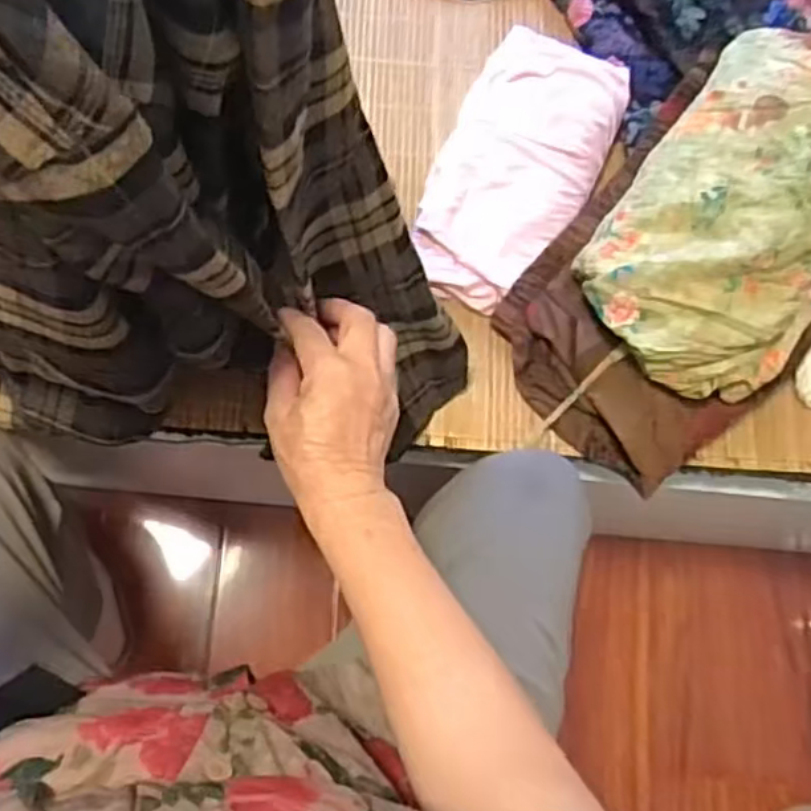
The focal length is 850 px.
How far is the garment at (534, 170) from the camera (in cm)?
73.3
